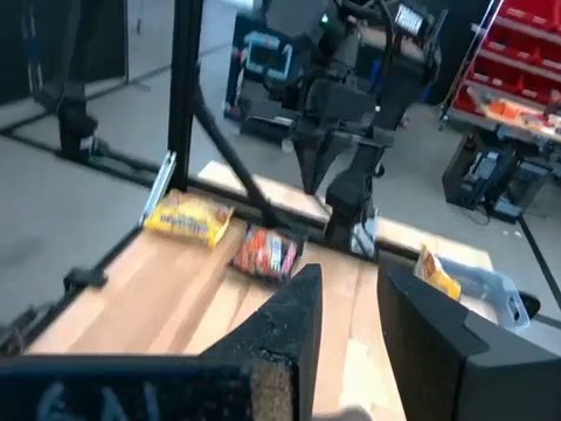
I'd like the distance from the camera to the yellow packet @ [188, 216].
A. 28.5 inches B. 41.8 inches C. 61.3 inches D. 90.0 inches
A. 28.5 inches
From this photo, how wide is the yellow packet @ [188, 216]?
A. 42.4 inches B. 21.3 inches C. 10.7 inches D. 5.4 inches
D. 5.4 inches
